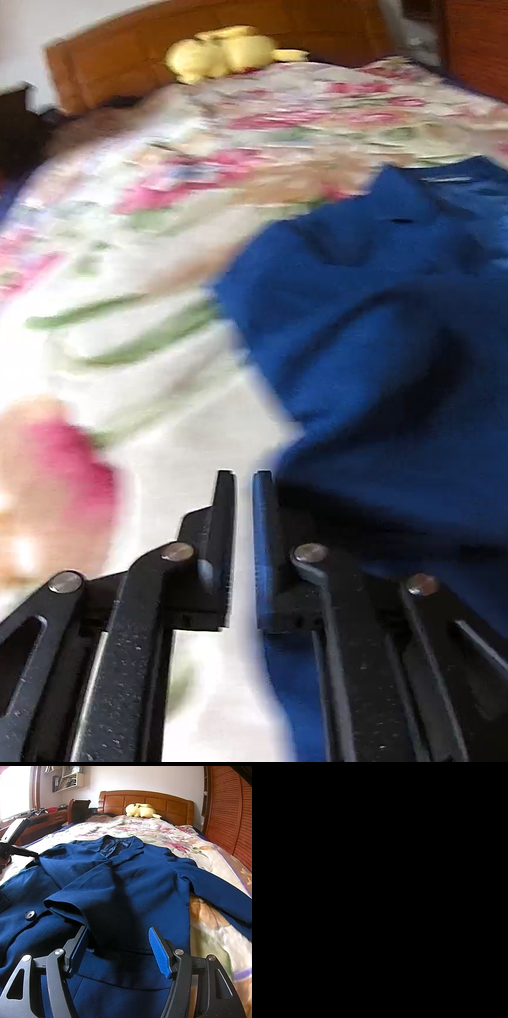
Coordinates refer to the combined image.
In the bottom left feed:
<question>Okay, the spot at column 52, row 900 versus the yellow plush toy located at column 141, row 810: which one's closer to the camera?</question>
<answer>spot at column 52, row 900</answer>
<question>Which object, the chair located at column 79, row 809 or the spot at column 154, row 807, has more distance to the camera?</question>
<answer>spot at column 154, row 807</answer>
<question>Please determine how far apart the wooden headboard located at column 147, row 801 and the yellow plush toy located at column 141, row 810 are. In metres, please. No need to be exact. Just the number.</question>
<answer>0.33</answer>
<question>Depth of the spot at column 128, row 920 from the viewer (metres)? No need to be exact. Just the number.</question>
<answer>0.17</answer>
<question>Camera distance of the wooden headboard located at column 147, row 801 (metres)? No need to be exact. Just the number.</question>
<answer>1.37</answer>
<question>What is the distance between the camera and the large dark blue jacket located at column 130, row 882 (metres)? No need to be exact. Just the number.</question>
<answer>0.24</answer>
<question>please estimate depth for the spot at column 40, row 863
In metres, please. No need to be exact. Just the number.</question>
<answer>0.27</answer>
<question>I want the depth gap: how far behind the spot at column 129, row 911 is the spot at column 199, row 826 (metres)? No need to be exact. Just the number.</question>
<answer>1.20</answer>
